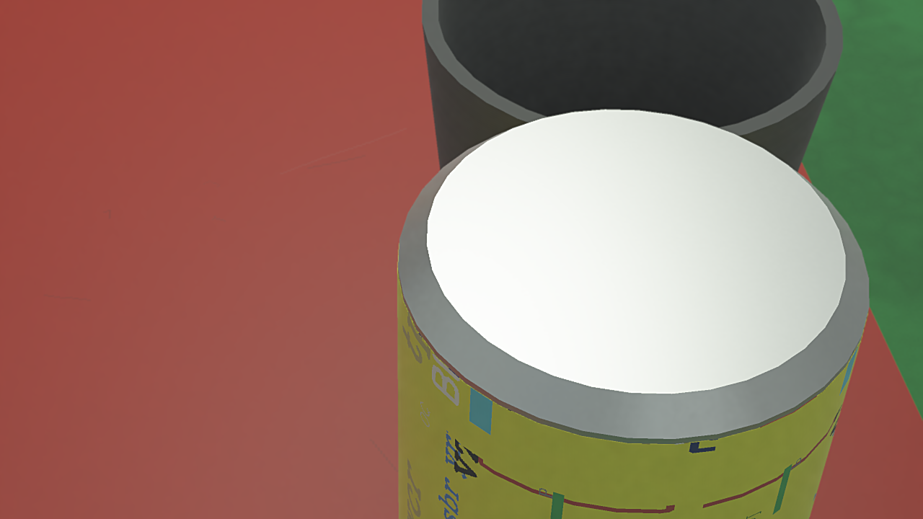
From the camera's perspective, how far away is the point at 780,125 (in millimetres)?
261

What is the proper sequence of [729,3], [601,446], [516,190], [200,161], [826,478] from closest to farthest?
1. [601,446]
2. [516,190]
3. [729,3]
4. [826,478]
5. [200,161]

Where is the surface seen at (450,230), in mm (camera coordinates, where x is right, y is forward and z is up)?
(-2, 214, 4)

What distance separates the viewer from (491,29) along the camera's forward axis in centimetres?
31.1

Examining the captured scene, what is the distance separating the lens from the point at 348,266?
385 millimetres

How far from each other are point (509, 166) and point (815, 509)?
14.6cm

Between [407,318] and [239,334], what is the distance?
0.537 ft

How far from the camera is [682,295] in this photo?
206mm

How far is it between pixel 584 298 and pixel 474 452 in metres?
0.03

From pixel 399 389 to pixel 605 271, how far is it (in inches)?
1.57

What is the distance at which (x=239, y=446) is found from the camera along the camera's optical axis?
34.2 centimetres

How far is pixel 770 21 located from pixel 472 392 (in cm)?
13.4

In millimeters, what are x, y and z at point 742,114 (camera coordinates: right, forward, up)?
(58, 317, 30)

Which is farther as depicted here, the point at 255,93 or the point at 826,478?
the point at 255,93

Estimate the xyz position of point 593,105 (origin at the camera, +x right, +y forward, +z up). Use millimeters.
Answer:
(29, 334, 33)

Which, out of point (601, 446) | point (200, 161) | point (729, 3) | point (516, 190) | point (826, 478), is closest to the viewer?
point (601, 446)

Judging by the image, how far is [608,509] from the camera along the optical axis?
7.99 inches

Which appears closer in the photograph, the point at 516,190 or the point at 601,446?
the point at 601,446

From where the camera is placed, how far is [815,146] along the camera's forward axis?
0.42 meters

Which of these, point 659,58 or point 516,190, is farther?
point 659,58

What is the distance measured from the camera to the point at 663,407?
19.3cm

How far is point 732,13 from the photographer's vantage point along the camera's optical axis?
0.31 metres

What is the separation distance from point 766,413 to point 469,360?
0.04 metres
